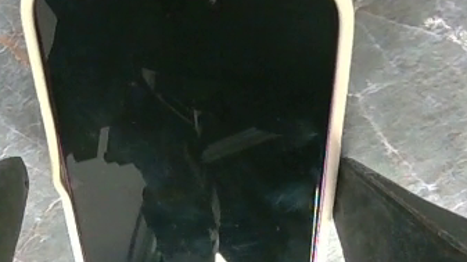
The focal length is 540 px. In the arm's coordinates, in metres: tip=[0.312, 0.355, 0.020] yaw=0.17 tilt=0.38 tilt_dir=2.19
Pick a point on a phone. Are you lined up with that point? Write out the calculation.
Phone: pixel (191, 65)
Spot straight below the gripper: (177, 166)
Error right in the picture ≈ 0.005 m
Error up in the picture ≈ 0.034 m
Picture right, in the arm's axes = (cos(yaw), sin(yaw)) = (cos(0.17), sin(0.17)) = (0.986, 0.169)
Picture up, in the arm's axes = (-sin(yaw), cos(yaw)) = (-0.169, 0.986)
Move = error right × picture right + error up × picture up = 0.005 × (0.986, 0.169) + 0.034 × (-0.169, 0.986) = (-0.001, 0.034) m
New position = tip + move = (0.312, 0.355) + (-0.001, 0.034) = (0.311, 0.389) m
Length of the move = √((-0.001)² + 0.034²) = 0.034 m
Lined up (within 0.02 m)? 0.034 ≥ 0.02, so no
